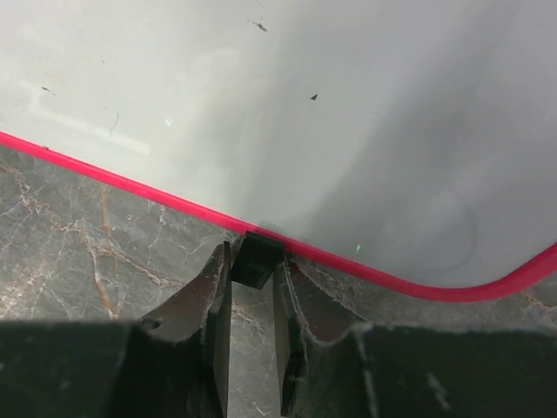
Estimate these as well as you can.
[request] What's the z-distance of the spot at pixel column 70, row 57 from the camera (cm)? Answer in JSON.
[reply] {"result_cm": 11.6}
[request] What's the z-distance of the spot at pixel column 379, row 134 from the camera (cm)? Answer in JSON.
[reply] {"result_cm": 11.4}
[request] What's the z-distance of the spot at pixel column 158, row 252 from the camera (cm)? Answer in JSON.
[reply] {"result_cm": 15.8}
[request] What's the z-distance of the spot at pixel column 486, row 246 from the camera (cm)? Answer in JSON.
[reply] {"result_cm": 13.3}
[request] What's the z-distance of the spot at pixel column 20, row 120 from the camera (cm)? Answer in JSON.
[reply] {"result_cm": 13.5}
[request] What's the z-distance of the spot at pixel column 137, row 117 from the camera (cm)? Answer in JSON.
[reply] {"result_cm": 12.5}
